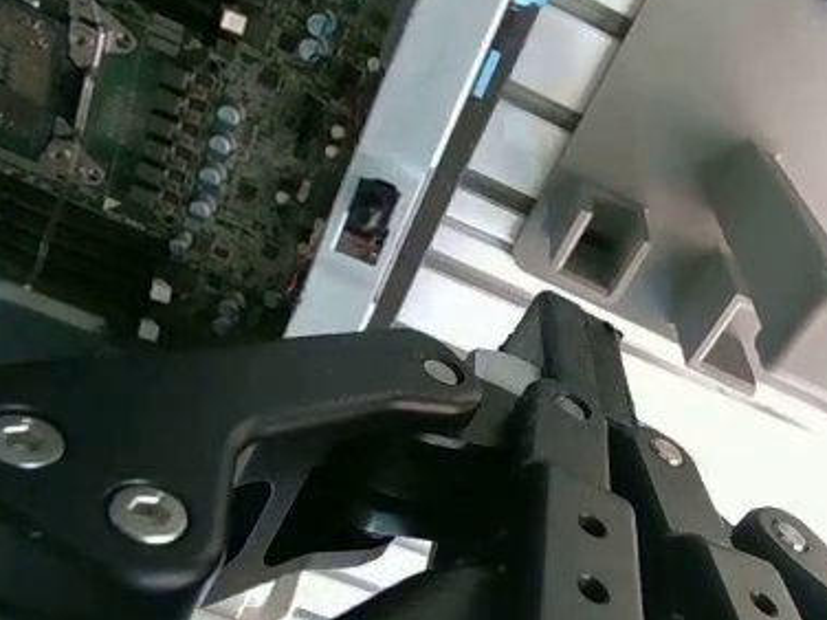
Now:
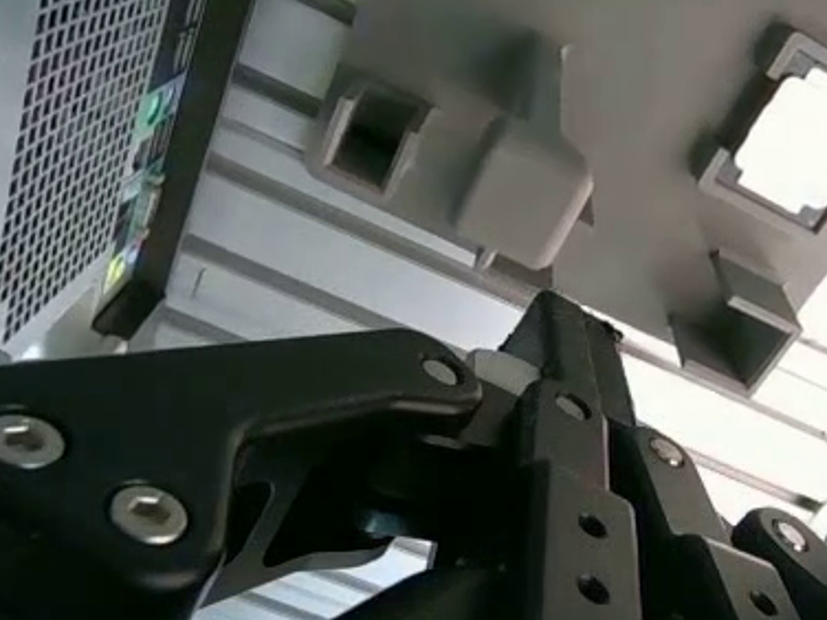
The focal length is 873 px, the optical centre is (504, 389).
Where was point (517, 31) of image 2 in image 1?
[735, 141]
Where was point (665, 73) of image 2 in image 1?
out of view
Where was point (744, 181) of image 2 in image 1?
out of view
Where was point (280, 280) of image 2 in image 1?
hidden
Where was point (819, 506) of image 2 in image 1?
out of view
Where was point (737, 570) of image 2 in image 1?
on the gripper
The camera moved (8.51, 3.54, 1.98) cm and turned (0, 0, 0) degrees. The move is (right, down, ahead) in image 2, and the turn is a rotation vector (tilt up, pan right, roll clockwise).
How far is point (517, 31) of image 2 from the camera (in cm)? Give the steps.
In image 1: (735, 141)
Lens distortion: small
Corrected for the turn = (735, 141) rotated by (0, 0, 0) degrees = (735, 141)
Parallax in x = 735 − 517 = 218 px
Pixels from centre = 735 − 504 = 231 px
Depth = (focal length × move right − pixels from centre × move ahead) ÷ parallax = (873 × 8.51 − 231 × 1.98) ÷ 218 = (7429.23 − 457.38) ÷ 218 = 6971.85 ÷ 218 = 32.0 cm
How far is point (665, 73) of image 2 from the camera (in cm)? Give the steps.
In image 1: out of view, so can't triangulate
Estimated depth ≈ 32.8 cm
